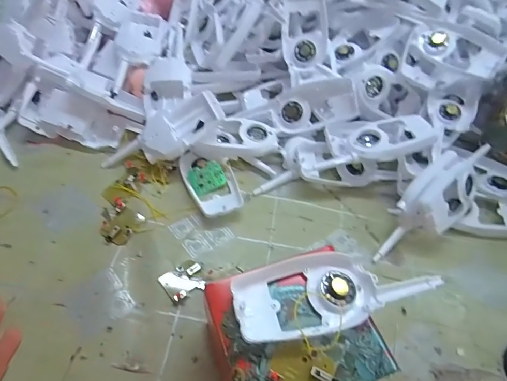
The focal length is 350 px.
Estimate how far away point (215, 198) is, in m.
0.43
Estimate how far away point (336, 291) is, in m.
0.27
